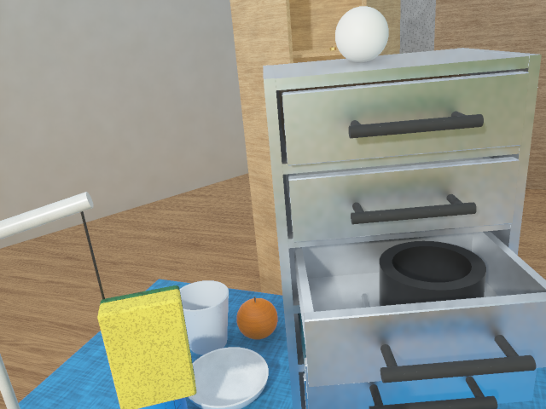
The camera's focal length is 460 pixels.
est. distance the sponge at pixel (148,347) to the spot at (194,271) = 1993 millimetres
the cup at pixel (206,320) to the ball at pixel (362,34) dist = 443 millimetres
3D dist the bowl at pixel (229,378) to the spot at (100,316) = 325 millimetres
